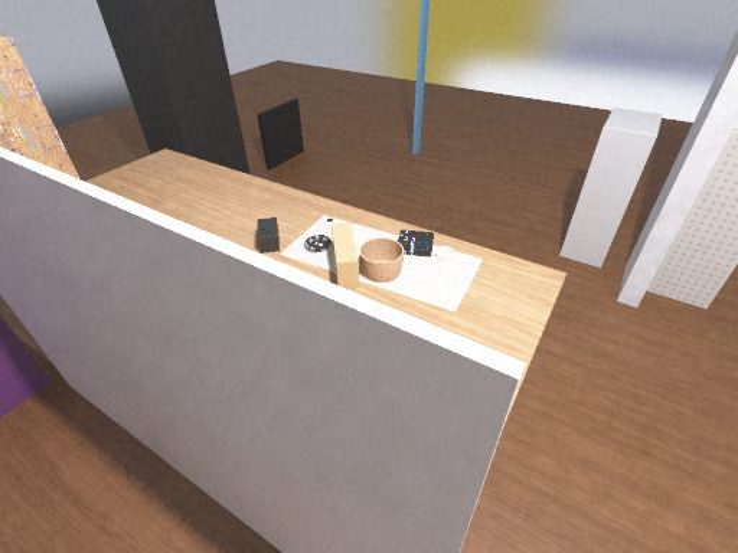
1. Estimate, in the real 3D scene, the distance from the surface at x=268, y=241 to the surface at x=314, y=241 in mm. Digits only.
137
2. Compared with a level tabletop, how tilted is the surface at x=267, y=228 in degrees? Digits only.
0
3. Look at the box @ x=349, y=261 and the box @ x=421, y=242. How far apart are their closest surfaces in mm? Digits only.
125
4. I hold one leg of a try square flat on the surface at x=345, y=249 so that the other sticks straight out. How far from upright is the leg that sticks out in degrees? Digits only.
0
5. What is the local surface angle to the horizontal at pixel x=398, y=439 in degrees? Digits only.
90
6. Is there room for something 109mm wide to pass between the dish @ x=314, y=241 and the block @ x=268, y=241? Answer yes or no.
no
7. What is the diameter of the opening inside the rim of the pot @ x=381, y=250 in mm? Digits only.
108
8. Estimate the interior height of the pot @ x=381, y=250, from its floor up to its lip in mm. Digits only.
67
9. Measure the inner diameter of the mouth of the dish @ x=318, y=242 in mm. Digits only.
70
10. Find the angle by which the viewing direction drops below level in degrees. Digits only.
39
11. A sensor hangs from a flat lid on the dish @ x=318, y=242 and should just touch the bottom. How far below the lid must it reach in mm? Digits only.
12
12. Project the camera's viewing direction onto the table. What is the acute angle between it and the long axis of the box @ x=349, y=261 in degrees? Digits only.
8
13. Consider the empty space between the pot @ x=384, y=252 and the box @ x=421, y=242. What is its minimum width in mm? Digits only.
31
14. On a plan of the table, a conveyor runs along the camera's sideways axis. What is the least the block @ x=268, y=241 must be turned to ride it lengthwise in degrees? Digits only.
79
